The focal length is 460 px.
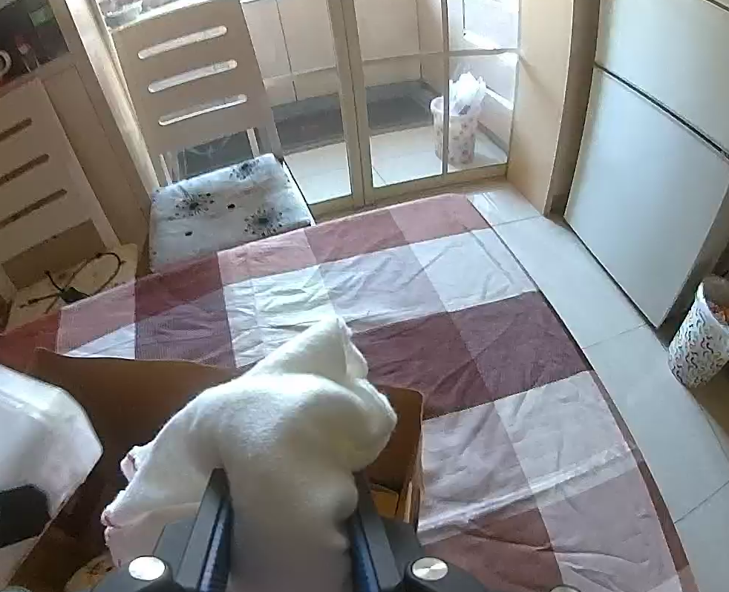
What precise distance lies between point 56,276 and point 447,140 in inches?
56.20

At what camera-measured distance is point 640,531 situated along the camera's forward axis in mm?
290

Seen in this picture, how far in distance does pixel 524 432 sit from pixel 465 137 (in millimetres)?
1723

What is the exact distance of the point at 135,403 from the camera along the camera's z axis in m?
0.245

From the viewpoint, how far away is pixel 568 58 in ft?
4.087

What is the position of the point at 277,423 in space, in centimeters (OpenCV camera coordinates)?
(-1.8, 2.7, 9.2)

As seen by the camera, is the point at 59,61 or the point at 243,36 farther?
the point at 243,36

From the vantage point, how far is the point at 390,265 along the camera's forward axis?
1.611ft

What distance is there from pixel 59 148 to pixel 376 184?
3.927 feet

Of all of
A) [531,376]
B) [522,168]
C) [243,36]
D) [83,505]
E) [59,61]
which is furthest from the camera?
[522,168]

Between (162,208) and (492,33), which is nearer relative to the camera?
(162,208)

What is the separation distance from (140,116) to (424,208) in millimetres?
938

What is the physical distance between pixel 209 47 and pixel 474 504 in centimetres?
119.0

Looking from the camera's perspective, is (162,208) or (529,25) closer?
(162,208)

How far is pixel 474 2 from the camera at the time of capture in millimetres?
1520

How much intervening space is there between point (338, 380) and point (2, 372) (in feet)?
0.458

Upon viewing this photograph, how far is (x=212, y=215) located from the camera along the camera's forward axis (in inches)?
42.11

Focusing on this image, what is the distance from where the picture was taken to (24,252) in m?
0.966

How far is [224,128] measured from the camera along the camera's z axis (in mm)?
1192

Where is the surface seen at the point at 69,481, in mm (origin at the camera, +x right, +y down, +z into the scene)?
(-103, 64, 126)

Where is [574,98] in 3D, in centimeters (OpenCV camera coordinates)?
(73.3, -68.6, 134.2)

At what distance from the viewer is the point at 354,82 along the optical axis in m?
1.390

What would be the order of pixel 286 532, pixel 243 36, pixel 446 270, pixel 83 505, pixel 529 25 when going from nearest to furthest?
pixel 286 532 < pixel 83 505 < pixel 446 270 < pixel 243 36 < pixel 529 25
